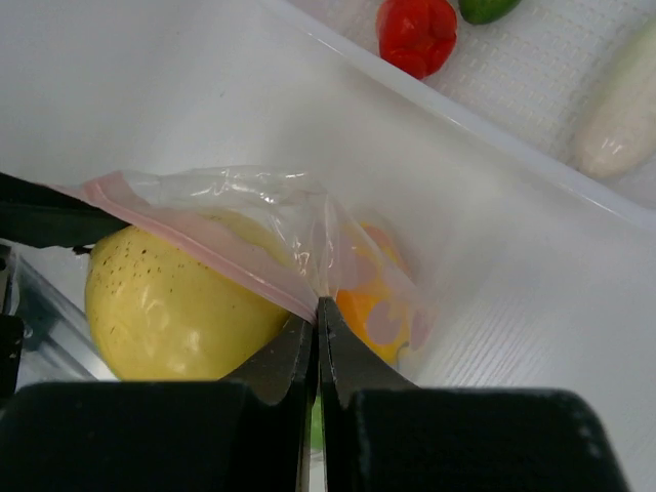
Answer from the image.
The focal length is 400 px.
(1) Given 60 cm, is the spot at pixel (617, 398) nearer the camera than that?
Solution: Yes.
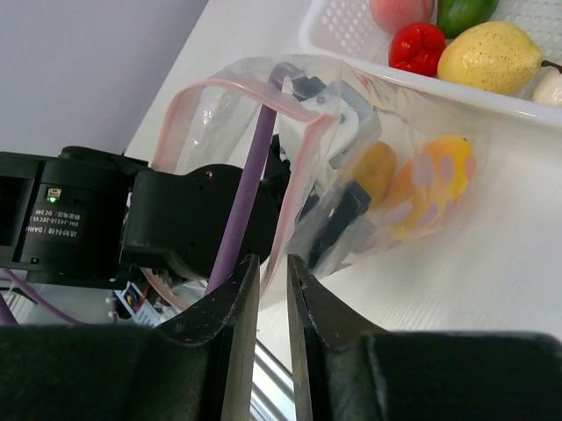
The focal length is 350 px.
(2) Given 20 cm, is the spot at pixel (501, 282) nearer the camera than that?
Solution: No.
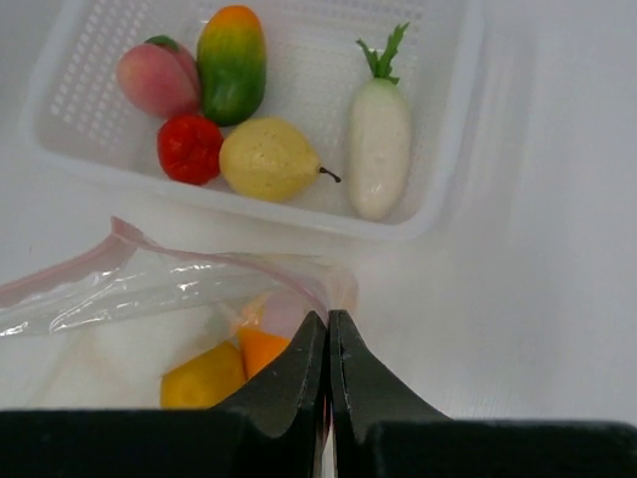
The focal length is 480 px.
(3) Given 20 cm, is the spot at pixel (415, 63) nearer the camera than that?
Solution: No.
